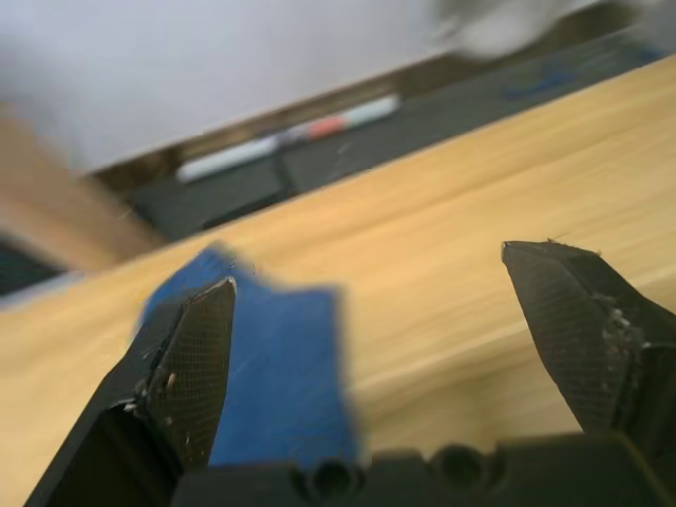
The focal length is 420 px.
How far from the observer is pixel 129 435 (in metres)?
0.06

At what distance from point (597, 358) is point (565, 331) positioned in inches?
0.40

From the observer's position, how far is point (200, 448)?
76 mm

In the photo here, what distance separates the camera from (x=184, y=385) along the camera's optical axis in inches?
2.87

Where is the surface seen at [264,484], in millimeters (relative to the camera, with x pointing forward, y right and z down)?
(54, -10, 31)

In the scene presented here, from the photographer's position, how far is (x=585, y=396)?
0.247 ft

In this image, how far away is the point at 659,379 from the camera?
0.06m

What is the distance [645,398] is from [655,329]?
1.1 centimetres

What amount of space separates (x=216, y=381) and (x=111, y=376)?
27mm

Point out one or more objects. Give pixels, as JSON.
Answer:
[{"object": "blue sock", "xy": [280, 364]}]

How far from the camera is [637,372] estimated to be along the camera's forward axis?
0.06 m

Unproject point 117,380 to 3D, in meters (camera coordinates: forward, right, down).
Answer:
(0.065, -0.036, 0.021)

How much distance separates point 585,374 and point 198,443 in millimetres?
72

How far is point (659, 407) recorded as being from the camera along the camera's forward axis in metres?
0.06

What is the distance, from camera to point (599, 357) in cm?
7.0
